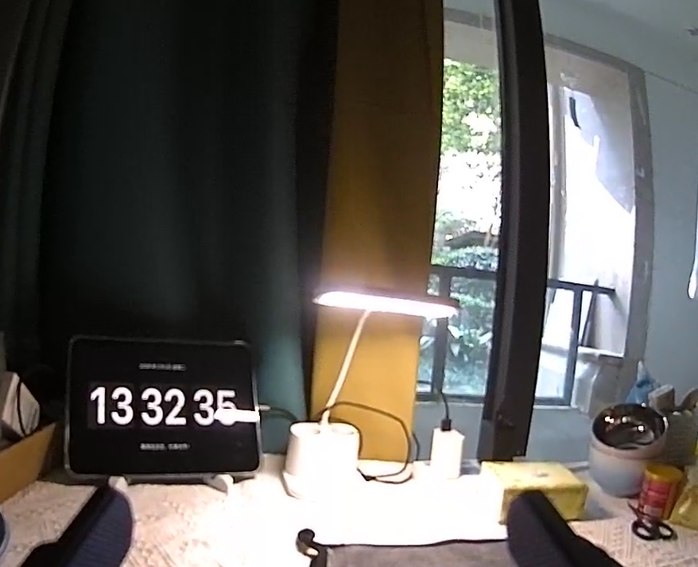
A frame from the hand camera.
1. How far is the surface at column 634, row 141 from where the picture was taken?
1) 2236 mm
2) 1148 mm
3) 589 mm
1
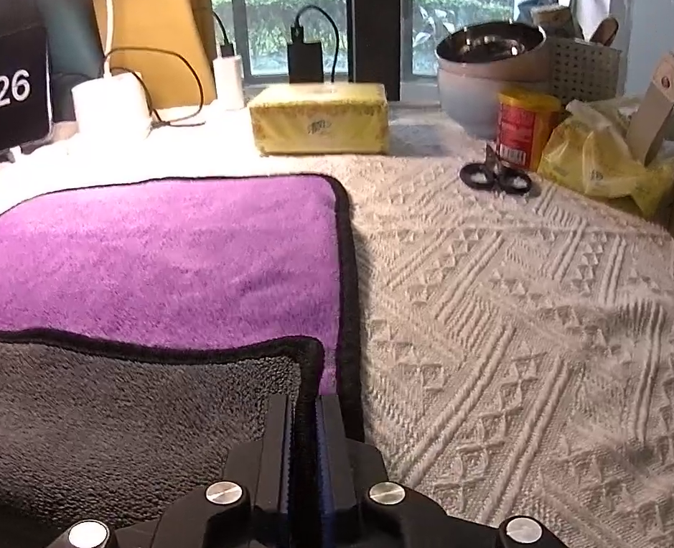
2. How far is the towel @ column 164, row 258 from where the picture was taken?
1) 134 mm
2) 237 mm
2
